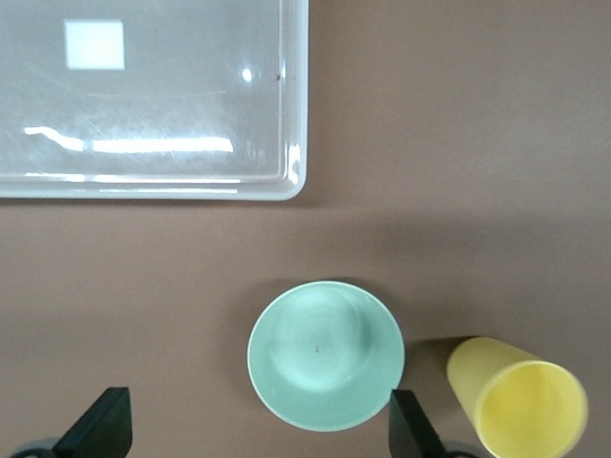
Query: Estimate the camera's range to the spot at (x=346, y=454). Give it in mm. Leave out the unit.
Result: 388
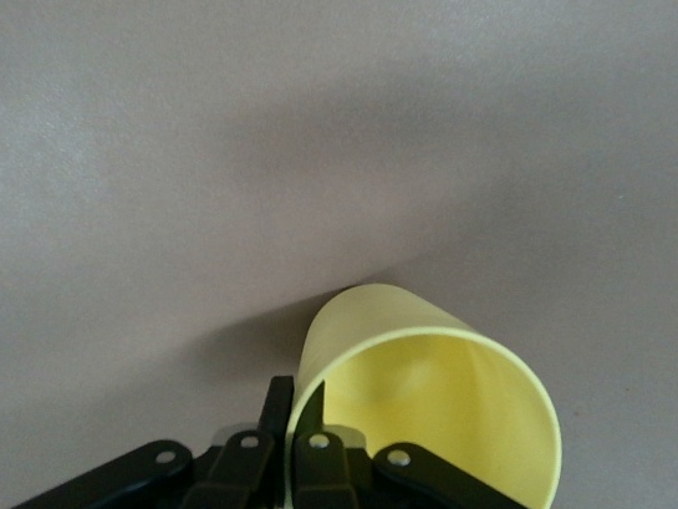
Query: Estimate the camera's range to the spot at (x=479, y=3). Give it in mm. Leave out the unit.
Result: 182
